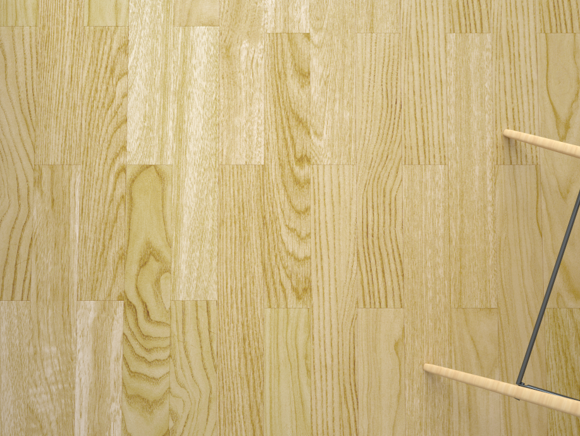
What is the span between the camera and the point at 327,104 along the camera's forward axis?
922 millimetres

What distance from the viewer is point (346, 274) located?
926 mm

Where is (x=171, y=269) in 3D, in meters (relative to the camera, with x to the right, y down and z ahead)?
(-0.19, 0.08, 0.92)

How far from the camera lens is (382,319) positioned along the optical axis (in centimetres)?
93

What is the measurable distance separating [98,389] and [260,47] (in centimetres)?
62

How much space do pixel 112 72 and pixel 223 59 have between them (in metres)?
0.19

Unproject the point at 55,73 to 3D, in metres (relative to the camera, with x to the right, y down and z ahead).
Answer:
(-0.39, -0.24, 0.92)

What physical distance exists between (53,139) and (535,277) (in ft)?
2.71

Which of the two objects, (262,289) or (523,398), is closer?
(523,398)

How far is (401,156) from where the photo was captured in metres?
0.92

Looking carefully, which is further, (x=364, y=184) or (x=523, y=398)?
(x=364, y=184)

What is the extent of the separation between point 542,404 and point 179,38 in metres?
0.75

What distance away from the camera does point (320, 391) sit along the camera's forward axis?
927 millimetres

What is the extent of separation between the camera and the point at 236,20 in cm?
92

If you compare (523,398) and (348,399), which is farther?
(348,399)

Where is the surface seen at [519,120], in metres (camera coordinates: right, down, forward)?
(0.38, -0.16, 0.93)

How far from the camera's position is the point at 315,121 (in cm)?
92

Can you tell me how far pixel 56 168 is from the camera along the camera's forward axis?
3.01 feet

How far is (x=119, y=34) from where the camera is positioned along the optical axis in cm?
92

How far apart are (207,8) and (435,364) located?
696mm

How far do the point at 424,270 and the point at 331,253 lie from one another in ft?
0.50
